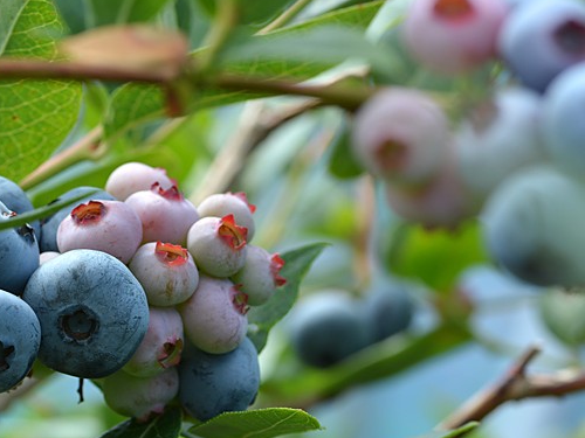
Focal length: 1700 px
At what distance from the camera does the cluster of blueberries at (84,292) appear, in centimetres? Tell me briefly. Roughly 21.0 cm from the viewpoint.
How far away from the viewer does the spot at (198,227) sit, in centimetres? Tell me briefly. Around 22.6 cm.
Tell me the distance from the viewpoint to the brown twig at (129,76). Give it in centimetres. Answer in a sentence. I'd say 17.9 cm.
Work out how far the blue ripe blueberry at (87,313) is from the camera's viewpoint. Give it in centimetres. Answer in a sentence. It's 21.2 cm away.
